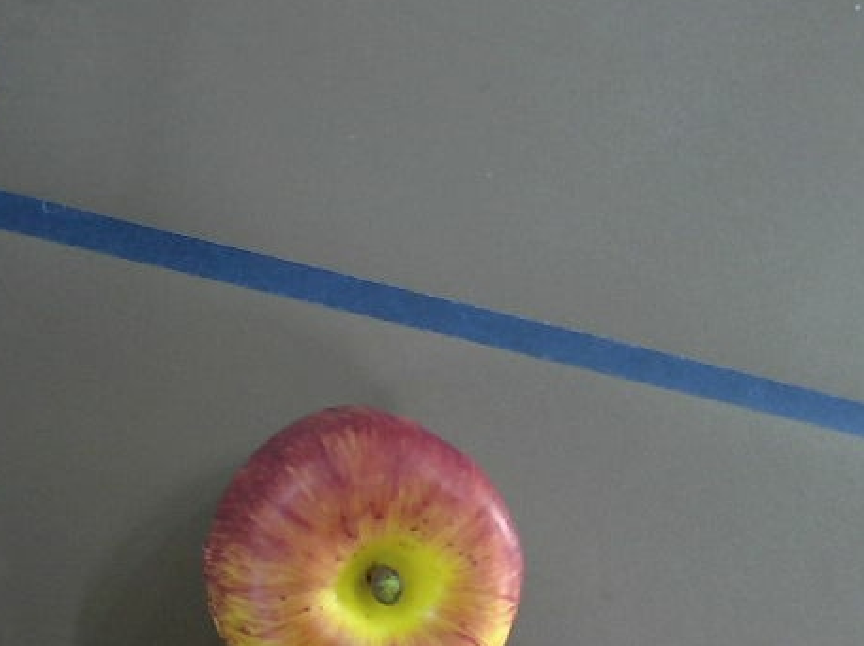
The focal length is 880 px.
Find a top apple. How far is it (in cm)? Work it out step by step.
Location: (365, 556)
Opposite edges: (204, 564), (519, 544)
Size in pixels = √((519 - 204)² + (564 - 544)²) = 316 px
True size ≈ 6.7 cm
Distance from the camera = focal length × true size / size in pixels = 880 × 6.7 / 316 = 18.7 cm
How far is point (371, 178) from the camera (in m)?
0.23
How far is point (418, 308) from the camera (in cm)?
23.5
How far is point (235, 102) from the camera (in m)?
0.23
